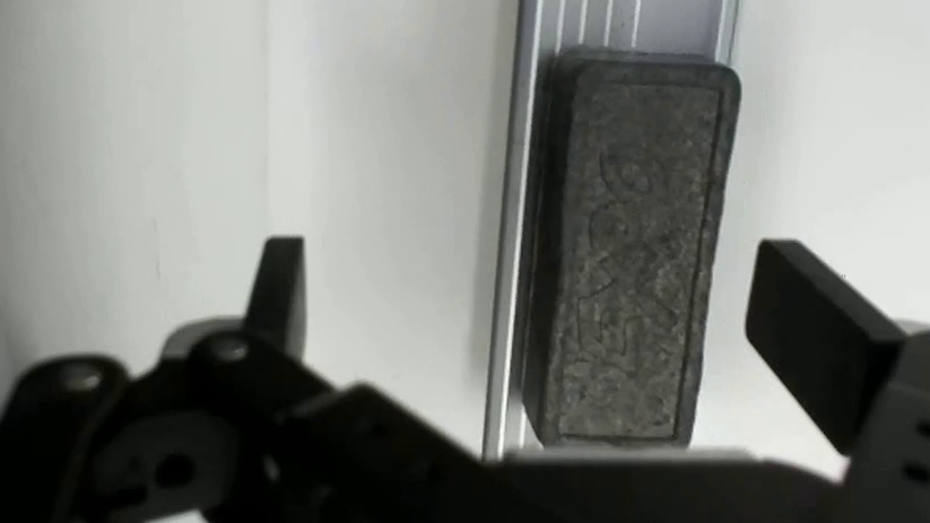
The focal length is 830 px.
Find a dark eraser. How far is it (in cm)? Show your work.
Location: (642, 106)
Endpoints: (534, 242), (711, 263)
Size in the image = √((711 − 534)² + (263 − 242)²) = 178 px
Physical size ≈ 5.2 cm
Distance = focal length × physical size ÷ size in the image = 830 × 5.2 ÷ 178 = 24.2 cm
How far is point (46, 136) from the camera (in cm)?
80.7
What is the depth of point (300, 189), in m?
0.46
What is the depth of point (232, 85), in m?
0.51
